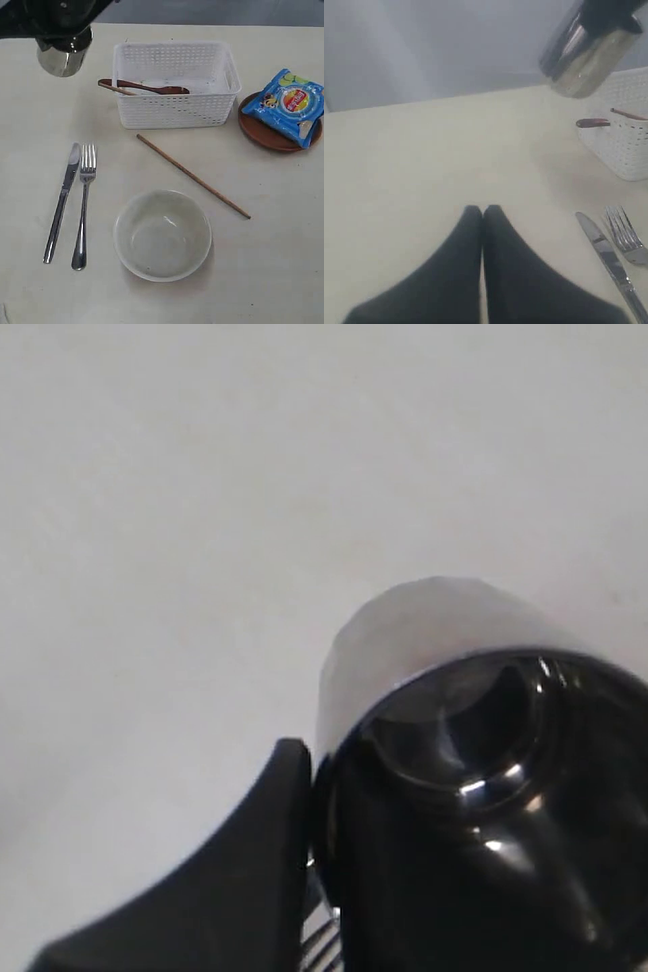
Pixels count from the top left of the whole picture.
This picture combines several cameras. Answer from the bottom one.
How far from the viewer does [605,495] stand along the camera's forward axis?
0.353 metres

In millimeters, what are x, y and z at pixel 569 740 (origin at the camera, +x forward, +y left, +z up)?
(158, -57, -21)

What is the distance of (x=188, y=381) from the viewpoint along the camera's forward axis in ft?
1.278

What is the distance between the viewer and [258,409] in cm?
38.1

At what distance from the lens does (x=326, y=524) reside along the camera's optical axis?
0.358m

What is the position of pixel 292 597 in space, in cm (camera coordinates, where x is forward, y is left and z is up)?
(34.7, 1.7, 2.7)

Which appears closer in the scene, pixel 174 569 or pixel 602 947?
pixel 602 947

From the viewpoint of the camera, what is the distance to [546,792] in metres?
0.158

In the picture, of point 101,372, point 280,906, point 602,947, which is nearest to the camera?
point 280,906

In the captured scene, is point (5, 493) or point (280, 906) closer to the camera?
point (280, 906)

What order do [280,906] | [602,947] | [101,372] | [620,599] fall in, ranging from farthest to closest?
[101,372] → [620,599] → [602,947] → [280,906]

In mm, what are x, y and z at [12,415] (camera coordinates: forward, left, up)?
(390, 185, 139)

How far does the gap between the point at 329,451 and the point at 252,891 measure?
12.99 inches

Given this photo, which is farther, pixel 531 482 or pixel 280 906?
pixel 531 482

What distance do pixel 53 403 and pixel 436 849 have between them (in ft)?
1.291

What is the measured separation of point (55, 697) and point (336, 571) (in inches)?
6.21

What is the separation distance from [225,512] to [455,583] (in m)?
0.131

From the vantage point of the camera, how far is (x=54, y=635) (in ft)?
1.141

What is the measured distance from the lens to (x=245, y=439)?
376mm

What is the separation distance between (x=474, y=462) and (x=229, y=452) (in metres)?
0.136

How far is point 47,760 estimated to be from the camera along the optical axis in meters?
0.329

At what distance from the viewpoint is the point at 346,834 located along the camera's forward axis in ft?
0.285

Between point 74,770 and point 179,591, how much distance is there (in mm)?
103
